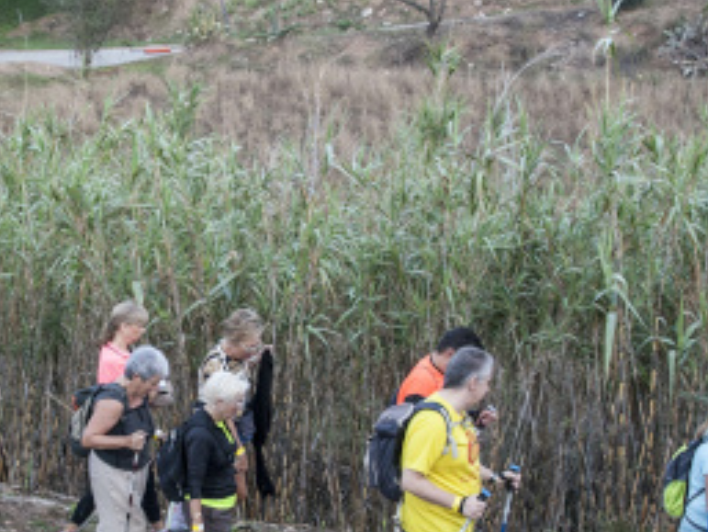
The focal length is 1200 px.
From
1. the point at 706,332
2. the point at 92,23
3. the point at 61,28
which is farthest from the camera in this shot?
the point at 61,28

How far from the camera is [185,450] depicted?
5172mm

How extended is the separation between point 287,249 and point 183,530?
1843 millimetres

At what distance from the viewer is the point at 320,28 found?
3093cm

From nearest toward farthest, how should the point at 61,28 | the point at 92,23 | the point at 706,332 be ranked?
the point at 706,332 → the point at 92,23 → the point at 61,28

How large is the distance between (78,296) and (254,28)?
2518cm

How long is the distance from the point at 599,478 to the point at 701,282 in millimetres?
1208

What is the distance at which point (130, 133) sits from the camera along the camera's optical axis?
847 cm

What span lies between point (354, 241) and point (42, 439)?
2.35 metres

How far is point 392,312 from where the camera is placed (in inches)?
281

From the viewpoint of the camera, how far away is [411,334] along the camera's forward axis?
7.13m

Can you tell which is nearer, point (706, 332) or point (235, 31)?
point (706, 332)

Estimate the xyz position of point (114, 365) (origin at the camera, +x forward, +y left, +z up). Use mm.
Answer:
(5705, 1157, -476)

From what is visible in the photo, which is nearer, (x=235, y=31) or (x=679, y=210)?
(x=679, y=210)

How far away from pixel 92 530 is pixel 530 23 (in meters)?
24.1

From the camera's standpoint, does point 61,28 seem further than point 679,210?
Yes

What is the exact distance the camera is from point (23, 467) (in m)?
7.47

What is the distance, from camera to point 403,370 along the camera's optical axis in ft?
23.7

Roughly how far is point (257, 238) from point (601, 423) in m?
2.30

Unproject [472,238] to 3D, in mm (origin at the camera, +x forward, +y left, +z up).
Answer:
(6969, -644, 142)

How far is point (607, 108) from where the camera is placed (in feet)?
24.6

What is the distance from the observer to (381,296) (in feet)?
23.5

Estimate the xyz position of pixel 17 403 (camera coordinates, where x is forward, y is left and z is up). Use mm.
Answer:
(7445, 2149, -874)
